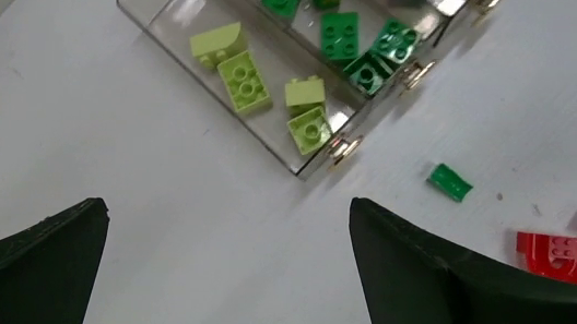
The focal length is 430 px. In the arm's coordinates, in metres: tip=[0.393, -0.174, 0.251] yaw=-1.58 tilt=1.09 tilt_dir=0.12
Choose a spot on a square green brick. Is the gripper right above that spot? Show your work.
Square green brick: pixel (305, 95)
Spot straight below the gripper: (301, 225)
Error right in the picture ≈ 0.011 m
Error up in the picture ≈ 0.105 m
Picture right, in the arm's axes = (cos(yaw), sin(yaw)) = (cos(-1.58), sin(-1.58)) = (-0.009, -1.000)
Picture up, in the arm's axes = (-sin(yaw), cos(yaw)) = (1.000, -0.009)
Move = error right * picture right + error up * picture up = 0.011 * (-0.009, -1.000) + 0.105 * (1.000, -0.009) = (0.105, -0.012) m
Target = tip + move = (0.393, -0.174) + (0.105, -0.012) = (0.498, -0.186) m
Distance to move = sqrt(0.105^2 + (-0.012)^2) = 0.106 m
Lined up (within 0.02 m)? 0.106 >= 0.02, so no
